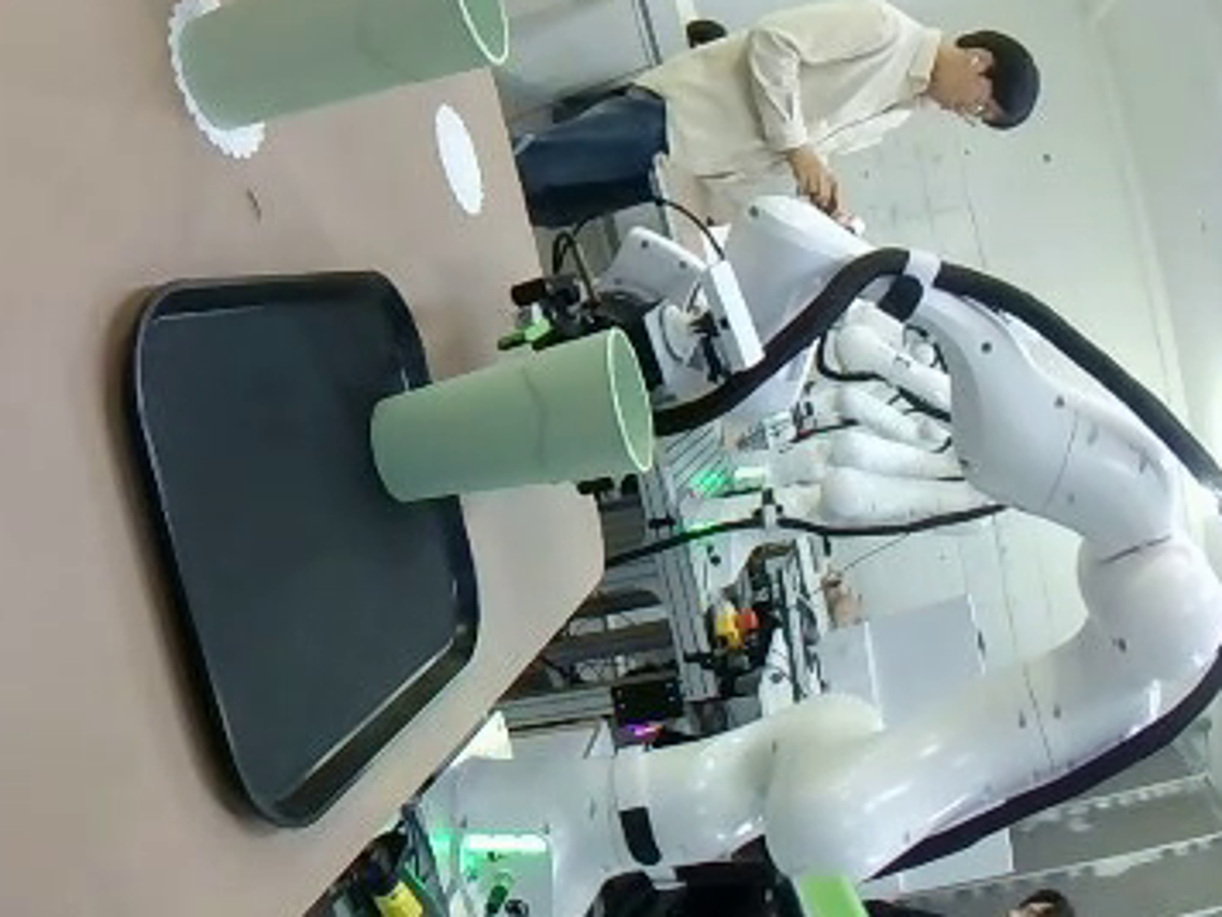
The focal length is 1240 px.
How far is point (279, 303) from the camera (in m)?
0.672
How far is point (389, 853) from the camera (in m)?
0.915
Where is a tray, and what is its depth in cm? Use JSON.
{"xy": [320, 592], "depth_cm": 65.8}
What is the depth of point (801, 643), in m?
2.898
